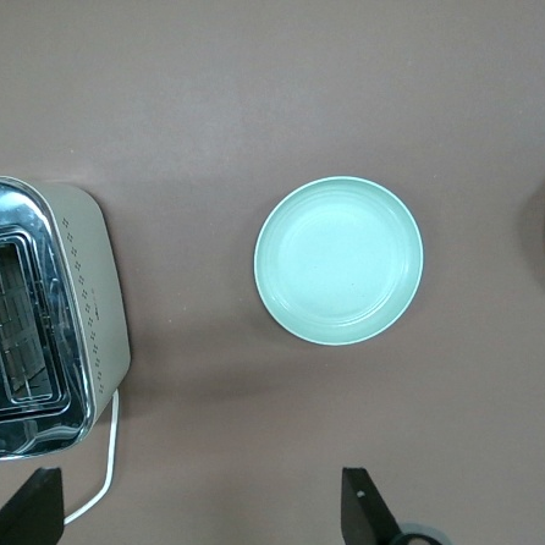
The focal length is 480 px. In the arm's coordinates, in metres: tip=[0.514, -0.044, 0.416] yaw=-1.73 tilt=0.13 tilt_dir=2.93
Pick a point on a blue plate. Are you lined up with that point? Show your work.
Blue plate: at (340, 245)
Where the gripper would land: (227, 275)
Offset right in the image ≈ 0.136 m
Offset up in the image ≈ 0.034 m
Image right, in the arm's axes = (cos(yaw), sin(yaw)) = (cos(-1.73), sin(-1.73)) = (-0.159, -0.987)
Image up, in the arm's axes = (-sin(yaw), cos(yaw)) = (0.987, -0.159)
Move = offset right × image right + offset up × image up = 0.136 × (-0.159, -0.987) + 0.034 × (0.987, -0.159) = (0.012, -0.140) m
Target = tip + move = (0.514, -0.044) + (0.012, -0.140) = (0.526, -0.184) m
Length of the move = √(0.012² + (-0.140)²) = 0.141 m
Lined up (within 0.02 m)? 0.141 ≥ 0.02, so no
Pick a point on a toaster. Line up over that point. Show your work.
Toaster: at (27, 245)
Where the gripper would land: (227, 275)
Offset right in the image ≈ -0.161 m
Offset up in the image ≈ 0.059 m
Image right, in the arm's axes = (cos(yaw), sin(yaw)) = (cos(-1.73), sin(-1.73)) = (-0.159, -0.987)
Image up, in the arm's axes = (-sin(yaw), cos(yaw)) = (0.987, -0.159)
Move = offset right × image right + offset up × image up = -0.161 × (-0.159, -0.987) + 0.059 × (0.987, -0.159) = (0.084, 0.150) m
Target = tip + move = (0.514, -0.044) + (0.084, 0.150) = (0.598, 0.106) m
Length of the move = √(0.084² + 0.150²) = 0.172 m
Lined up to begin with (within 0.02 m)? 0.172 ≥ 0.02, so no
